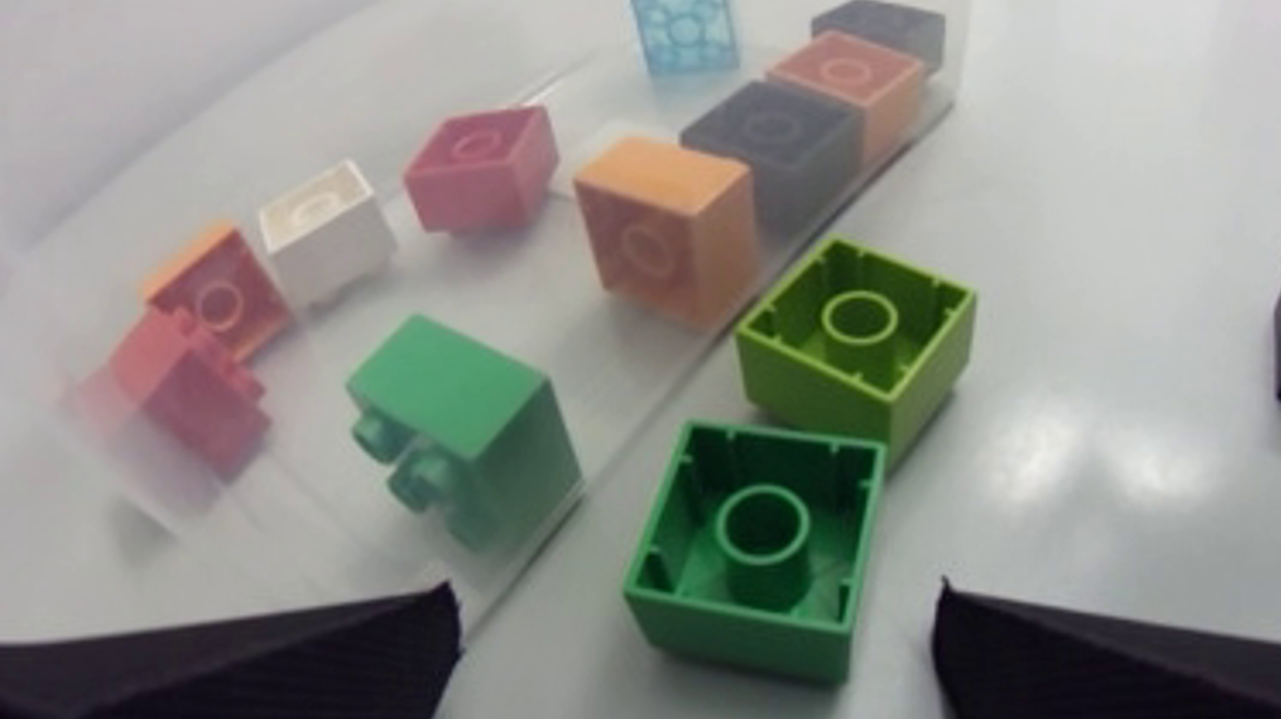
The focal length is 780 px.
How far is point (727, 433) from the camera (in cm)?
11.5
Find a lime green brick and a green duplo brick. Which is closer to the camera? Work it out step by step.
Lime green brick: pixel (851, 344), depth: about 12.9 cm
Green duplo brick: pixel (744, 573), depth: about 10.5 cm
Depths: 10.5 < 12.9
Answer: green duplo brick
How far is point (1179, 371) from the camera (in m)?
0.139
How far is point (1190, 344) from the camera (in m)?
0.143
